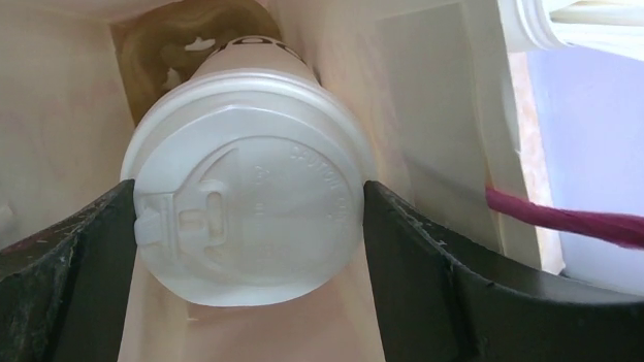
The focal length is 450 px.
### Does the lid measure less than 30 mm from side to side?
no

### What distance is the lid from the camera at in millimetres? Roughly is fine. Leave out the unit.
135

